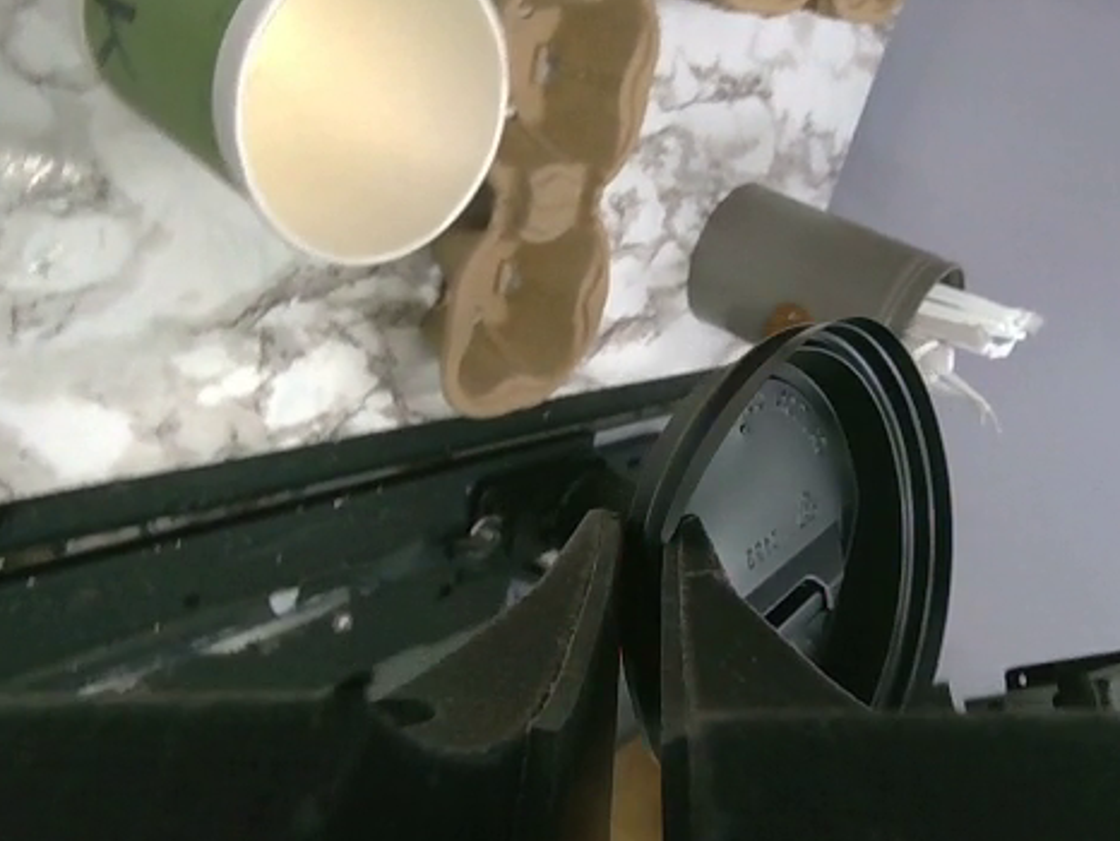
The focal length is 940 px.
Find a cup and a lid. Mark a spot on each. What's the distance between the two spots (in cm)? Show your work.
Cup: pixel (330, 70), depth ~ 30.4 cm
Lid: pixel (806, 460), depth ~ 18.7 cm
Difference in the image plane ~ 18.3 cm
Depth difference = 30.4 - 18.7 = 11.7 cm
Distance = sqrt(difference in the image plane**2 + depth difference**2) = sqrt(18.3**2 + 11.7**2) = 21.7 cm
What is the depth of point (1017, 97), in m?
0.722
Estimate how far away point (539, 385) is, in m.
0.487
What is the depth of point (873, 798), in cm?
3.1
